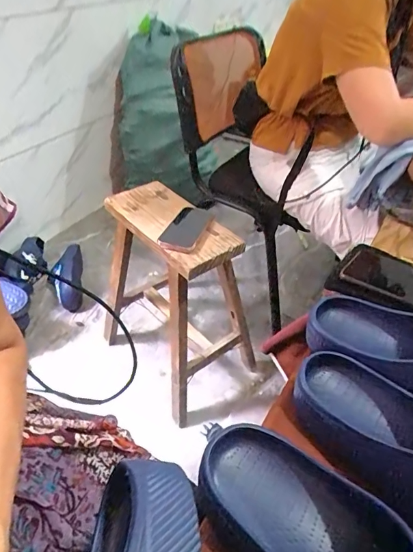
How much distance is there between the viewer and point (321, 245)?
5.880 feet

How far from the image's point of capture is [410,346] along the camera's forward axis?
1.510 feet

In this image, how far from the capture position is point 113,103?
1.88 m

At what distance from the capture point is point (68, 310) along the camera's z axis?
4.825 ft

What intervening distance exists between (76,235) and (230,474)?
65.75 inches

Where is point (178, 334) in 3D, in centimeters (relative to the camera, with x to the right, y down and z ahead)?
(-6.9, 14.6, 101.2)

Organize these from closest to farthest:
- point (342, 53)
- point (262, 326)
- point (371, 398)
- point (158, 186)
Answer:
point (371, 398)
point (342, 53)
point (158, 186)
point (262, 326)

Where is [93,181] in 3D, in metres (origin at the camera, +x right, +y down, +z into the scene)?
(-0.540, -0.448, 1.934)

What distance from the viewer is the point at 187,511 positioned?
0.863 ft

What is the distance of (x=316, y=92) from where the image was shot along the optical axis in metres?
0.98

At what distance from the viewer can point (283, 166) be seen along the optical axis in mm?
1134

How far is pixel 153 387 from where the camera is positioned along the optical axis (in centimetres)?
127.2

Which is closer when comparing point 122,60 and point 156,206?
point 156,206

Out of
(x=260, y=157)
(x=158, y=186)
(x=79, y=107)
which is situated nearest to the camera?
(x=158, y=186)

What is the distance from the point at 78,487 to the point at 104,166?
177.8cm

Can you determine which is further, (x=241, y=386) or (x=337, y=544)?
(x=241, y=386)

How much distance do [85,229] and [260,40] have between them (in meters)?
1.08

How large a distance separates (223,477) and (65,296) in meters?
1.29

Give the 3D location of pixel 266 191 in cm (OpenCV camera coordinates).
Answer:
(18.1, -25.5, 122.8)

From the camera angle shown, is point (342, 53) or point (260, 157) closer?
point (342, 53)

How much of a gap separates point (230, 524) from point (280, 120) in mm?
1086

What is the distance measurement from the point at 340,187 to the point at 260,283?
2.043 feet

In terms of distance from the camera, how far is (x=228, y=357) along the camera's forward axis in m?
1.31
